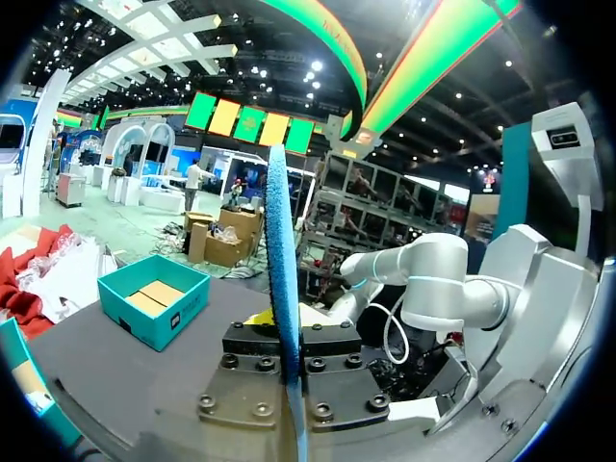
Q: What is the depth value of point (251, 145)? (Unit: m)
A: About 6.808 m.
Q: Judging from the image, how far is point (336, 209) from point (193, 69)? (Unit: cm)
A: I'd say 735.2 cm.
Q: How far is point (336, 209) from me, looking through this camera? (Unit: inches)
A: Depth: 90.1 in.
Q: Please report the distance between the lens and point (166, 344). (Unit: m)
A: 0.466 m from the camera.
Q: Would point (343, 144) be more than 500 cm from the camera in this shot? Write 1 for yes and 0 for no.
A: 1
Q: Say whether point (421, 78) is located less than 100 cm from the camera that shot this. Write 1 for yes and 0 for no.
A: 0
